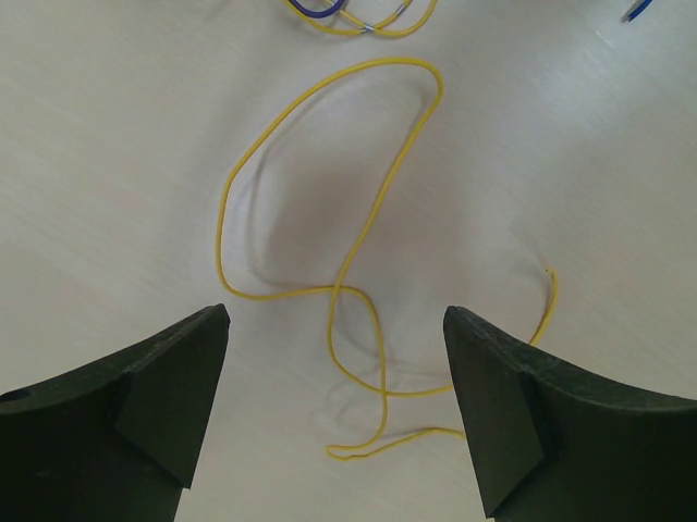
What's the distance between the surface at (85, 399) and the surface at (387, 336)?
13.6 centimeters
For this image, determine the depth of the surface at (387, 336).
19.3 centimeters
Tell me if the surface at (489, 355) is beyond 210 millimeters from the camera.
no
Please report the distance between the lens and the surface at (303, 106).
15.9 centimeters
